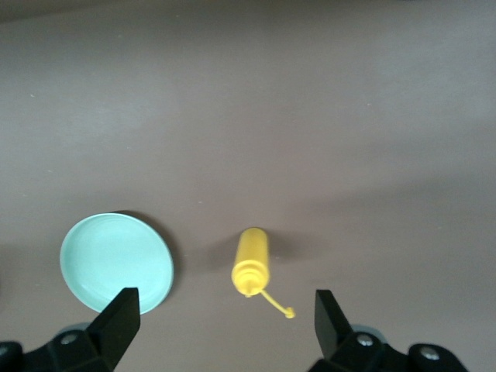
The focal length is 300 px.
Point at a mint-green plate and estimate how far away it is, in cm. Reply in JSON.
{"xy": [112, 252], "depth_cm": 53.6}
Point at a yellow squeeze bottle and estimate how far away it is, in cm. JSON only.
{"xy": [250, 275], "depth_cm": 37.8}
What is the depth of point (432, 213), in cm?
49.7
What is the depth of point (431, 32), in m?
0.441
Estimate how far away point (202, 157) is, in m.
0.498
